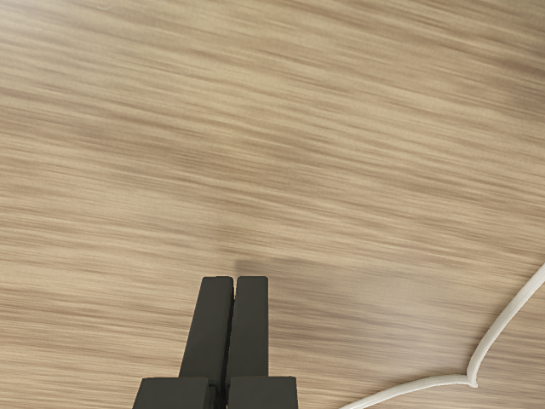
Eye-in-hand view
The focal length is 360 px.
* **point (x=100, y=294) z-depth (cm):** 12.6
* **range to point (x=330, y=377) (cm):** 15.6
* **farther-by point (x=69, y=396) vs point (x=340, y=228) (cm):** 3.5
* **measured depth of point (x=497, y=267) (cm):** 12.9
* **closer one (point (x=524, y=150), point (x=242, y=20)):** point (x=242, y=20)
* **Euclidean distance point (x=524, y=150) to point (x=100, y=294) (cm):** 14.3
